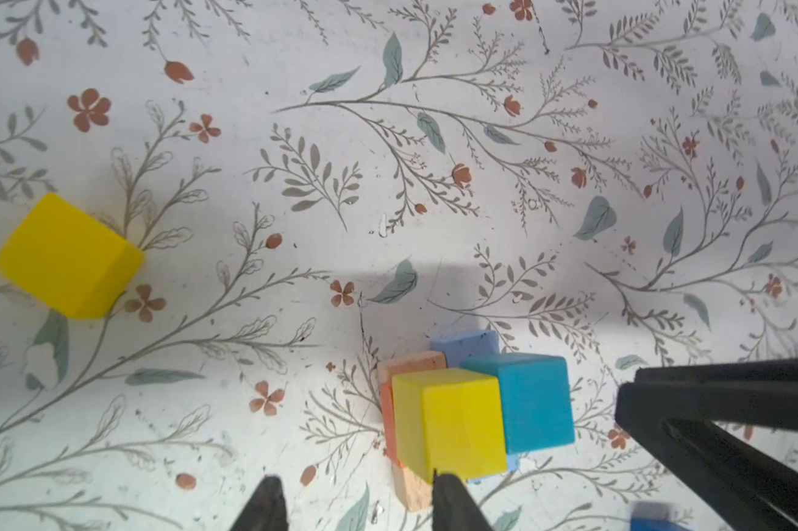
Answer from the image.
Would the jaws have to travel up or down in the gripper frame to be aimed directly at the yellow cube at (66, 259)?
It's up in the gripper's frame.
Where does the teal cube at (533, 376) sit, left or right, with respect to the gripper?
Confirmed: right.
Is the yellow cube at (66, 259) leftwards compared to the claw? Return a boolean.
True
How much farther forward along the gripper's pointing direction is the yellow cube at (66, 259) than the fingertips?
The yellow cube at (66, 259) is 6.5 cm ahead.
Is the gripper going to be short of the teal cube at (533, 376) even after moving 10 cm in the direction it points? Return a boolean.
False
